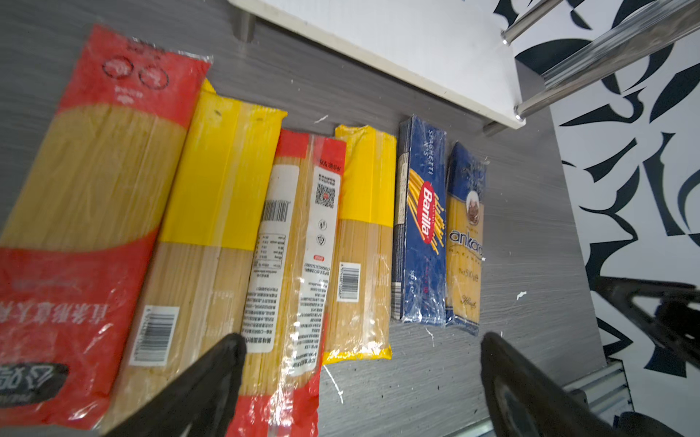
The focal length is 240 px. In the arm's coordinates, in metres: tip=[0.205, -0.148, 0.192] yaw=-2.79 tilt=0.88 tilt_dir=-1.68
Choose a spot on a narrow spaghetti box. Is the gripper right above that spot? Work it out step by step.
Narrow spaghetti box: pixel (419, 272)
Spot straight below the gripper: (277, 318)
Gap right in the image: about 0.169 m
Gap up in the image: about 0.041 m
Image right, in the arm's axes = (cos(yaw), sin(yaw)) = (cos(-2.79), sin(-2.79)) = (-0.939, -0.344)
Image up, in the arm's axes = (-sin(yaw), cos(yaw)) = (0.344, -0.939)
Move = gap right * image right + gap up * image up = 0.169 * (-0.939, -0.344) + 0.041 * (0.344, -0.939) = (-0.145, -0.097) m
New position = tip + move = (0.205, -0.148) + (-0.145, -0.097) = (0.060, -0.245) m
Distance to move = sqrt((-0.145)^2 + (-0.097)^2) = 0.174 m
Lined up (within 0.02 m)? 0.174 >= 0.02, so no
